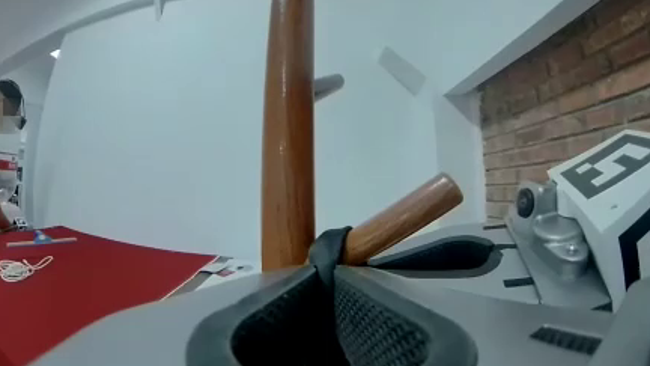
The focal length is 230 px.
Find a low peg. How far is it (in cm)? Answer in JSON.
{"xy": [400, 219], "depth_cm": 9.3}
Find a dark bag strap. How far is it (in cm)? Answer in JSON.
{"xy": [328, 261], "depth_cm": 9.1}
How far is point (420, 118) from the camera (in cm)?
84.3
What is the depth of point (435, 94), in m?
0.773
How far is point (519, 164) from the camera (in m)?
0.569
